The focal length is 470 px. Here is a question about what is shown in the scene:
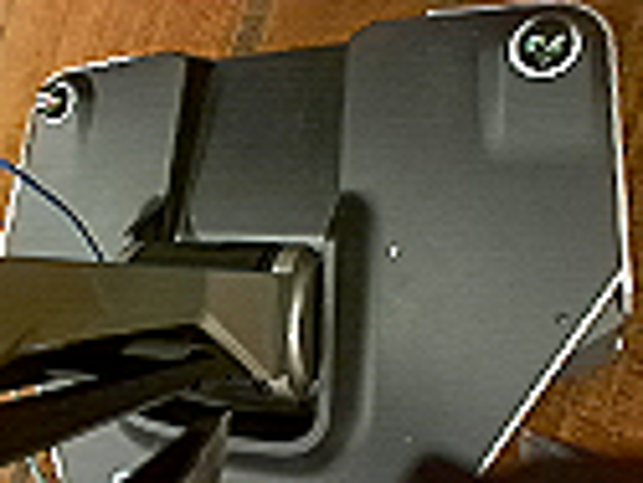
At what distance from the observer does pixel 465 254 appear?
390mm

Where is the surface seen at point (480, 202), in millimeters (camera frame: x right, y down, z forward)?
(133, -32, 395)

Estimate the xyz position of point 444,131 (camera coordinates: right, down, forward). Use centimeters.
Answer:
(10.8, -9.8, 41.5)

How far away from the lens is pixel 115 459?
440mm

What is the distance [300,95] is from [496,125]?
20.8 cm

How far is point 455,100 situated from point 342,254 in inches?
6.78

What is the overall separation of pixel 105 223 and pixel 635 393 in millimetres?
667

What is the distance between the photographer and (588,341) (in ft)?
1.209

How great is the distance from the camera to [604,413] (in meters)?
0.602

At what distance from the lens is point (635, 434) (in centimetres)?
58.6

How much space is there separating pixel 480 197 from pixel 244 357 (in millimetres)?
235

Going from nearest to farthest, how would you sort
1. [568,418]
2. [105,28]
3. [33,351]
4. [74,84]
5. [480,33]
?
[33,351]
[480,33]
[74,84]
[568,418]
[105,28]

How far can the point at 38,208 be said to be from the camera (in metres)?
0.537

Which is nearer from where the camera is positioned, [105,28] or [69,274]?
[69,274]

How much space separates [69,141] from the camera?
21.30 inches

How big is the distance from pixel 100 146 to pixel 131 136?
1.68 inches

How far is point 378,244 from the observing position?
0.406 m

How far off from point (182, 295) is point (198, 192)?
28.1 cm

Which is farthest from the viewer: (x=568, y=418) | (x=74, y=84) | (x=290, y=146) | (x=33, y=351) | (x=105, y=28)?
(x=105, y=28)

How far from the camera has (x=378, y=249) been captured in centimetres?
40.5

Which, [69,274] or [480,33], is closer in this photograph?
[69,274]

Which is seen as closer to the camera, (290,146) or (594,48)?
(594,48)

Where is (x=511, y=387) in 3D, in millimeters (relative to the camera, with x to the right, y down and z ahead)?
(144, 112, 360)
